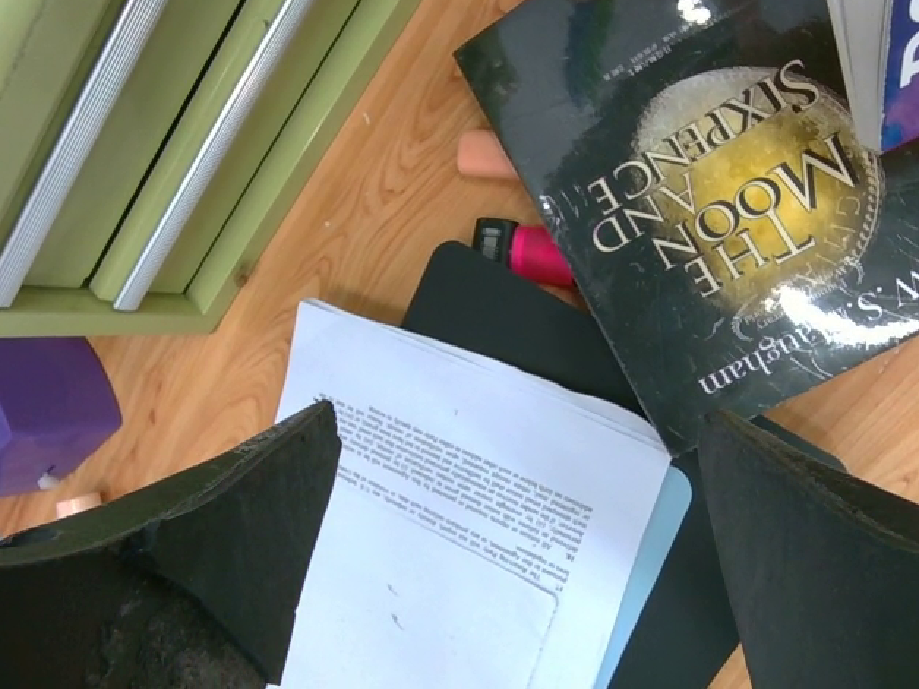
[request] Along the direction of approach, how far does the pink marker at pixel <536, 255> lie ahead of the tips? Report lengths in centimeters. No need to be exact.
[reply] 15
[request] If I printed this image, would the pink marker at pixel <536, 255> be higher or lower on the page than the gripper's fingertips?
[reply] Higher.
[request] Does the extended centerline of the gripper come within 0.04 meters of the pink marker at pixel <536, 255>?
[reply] No.
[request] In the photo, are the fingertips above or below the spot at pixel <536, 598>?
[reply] Above.
